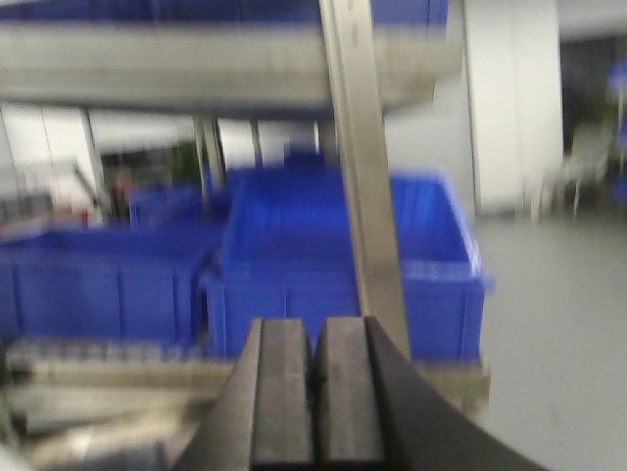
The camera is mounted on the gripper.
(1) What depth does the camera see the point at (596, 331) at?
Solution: 104 in.
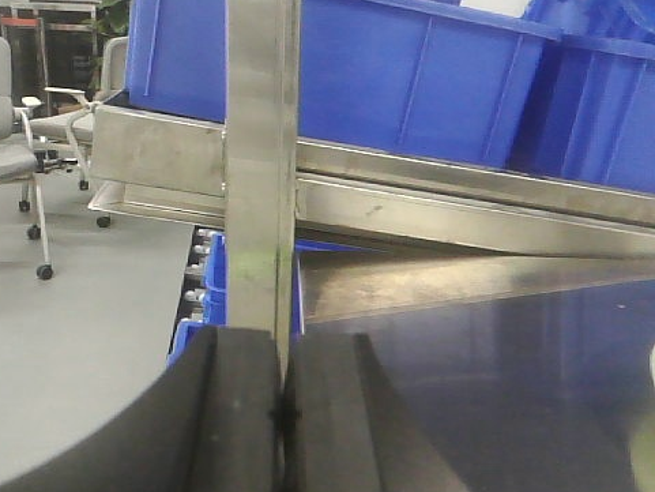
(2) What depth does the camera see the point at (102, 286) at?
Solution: 96 in.
